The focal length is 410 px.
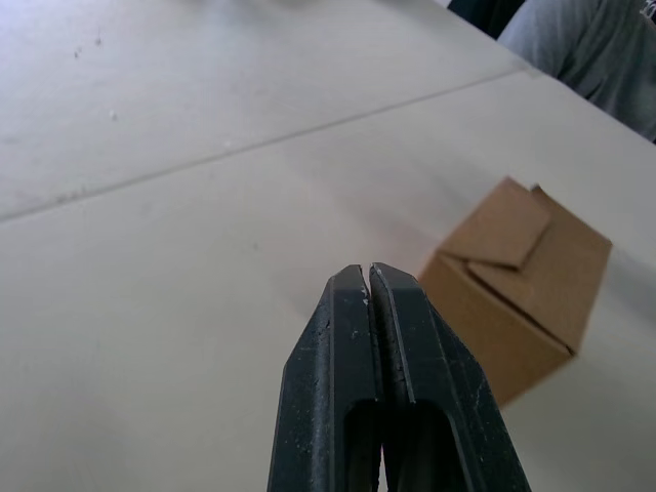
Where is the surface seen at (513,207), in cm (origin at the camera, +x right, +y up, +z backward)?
(9.1, 1.8, -20.0)

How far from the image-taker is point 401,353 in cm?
6.2

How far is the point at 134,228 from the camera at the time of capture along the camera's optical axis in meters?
0.20

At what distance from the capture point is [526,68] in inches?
26.08

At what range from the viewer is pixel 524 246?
0.580 ft

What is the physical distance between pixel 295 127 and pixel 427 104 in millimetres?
162

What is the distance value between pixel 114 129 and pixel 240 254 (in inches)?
4.84

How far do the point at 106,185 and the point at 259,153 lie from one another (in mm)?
101

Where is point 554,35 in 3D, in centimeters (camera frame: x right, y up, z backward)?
(37.7, 34.9, -67.2)

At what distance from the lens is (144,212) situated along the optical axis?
0.700 feet

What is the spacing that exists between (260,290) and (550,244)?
139 millimetres

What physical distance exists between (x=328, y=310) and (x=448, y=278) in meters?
0.10

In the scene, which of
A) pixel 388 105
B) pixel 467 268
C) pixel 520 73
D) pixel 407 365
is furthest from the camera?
pixel 520 73

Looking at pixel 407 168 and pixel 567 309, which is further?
pixel 407 168

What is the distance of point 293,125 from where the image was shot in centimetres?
31.1

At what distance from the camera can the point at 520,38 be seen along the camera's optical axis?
0.68 meters

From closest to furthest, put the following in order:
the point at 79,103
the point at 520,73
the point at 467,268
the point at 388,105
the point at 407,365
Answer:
the point at 407,365
the point at 467,268
the point at 79,103
the point at 388,105
the point at 520,73

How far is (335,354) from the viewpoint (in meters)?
0.06

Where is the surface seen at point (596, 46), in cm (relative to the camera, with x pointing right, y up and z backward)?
(46.4, 34.2, -69.6)

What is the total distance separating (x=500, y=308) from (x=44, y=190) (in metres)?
0.22

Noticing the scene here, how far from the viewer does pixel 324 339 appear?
6.8cm

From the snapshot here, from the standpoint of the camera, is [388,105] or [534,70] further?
[534,70]

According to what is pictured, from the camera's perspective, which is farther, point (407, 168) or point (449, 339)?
point (407, 168)
